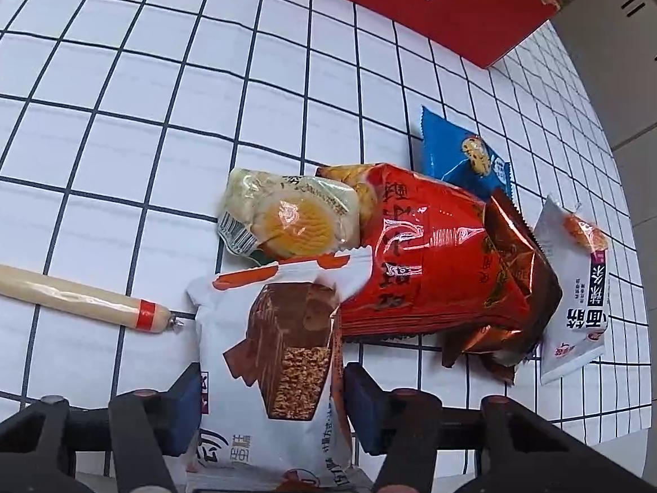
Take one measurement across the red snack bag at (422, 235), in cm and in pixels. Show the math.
True size ≈ 7.0 cm
Edge pixels: (419, 175), (428, 333)
Size in pixels = √((428 − 419)² + (333 − 175)²) = 158 px
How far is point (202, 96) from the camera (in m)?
0.209
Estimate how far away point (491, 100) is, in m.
0.314
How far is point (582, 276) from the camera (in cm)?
22.8
